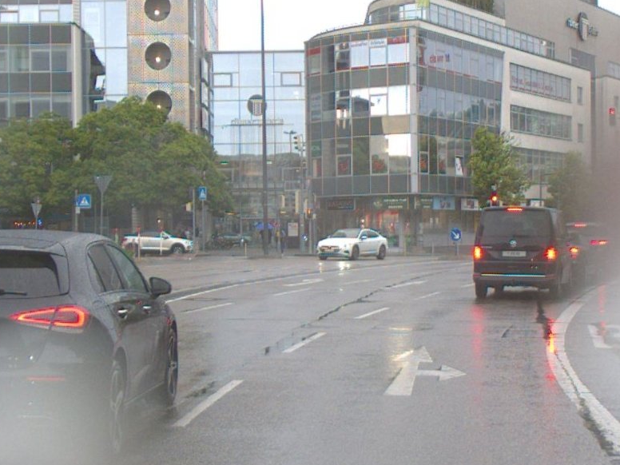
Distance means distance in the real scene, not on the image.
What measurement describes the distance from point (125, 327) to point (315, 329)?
10.4m

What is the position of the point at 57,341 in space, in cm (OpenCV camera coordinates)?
(-145, 60, 742)

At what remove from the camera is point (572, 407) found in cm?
1044

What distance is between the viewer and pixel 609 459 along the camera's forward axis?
8.18m

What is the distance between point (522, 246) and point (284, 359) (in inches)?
576

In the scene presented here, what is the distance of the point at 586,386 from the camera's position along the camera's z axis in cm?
1183

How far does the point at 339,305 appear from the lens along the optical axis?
22.7 metres

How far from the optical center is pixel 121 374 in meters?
8.29

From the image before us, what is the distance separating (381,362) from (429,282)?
1748cm

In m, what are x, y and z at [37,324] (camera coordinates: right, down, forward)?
(-1.57, 0.51, 7.42)

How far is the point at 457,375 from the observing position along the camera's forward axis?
12.6 m

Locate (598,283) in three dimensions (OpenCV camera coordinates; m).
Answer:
(6.84, 1.15, 30.63)

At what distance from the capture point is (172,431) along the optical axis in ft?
29.7

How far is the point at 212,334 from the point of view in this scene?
17037 millimetres

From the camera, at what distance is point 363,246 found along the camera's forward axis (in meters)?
60.6

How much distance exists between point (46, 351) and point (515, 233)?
21160 millimetres
